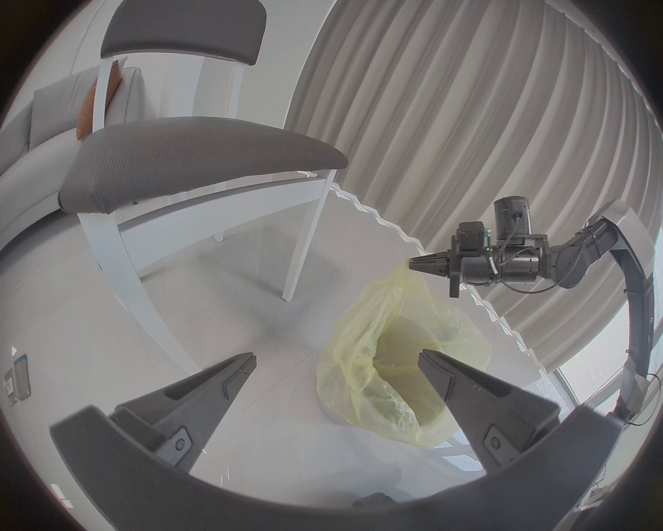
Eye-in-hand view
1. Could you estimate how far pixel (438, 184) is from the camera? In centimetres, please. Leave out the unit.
106.1
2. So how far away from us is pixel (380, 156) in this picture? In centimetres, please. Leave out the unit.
122.7
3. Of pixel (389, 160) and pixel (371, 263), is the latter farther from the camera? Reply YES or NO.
NO
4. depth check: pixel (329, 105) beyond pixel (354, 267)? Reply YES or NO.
YES
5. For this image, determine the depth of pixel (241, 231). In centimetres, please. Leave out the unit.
74.3
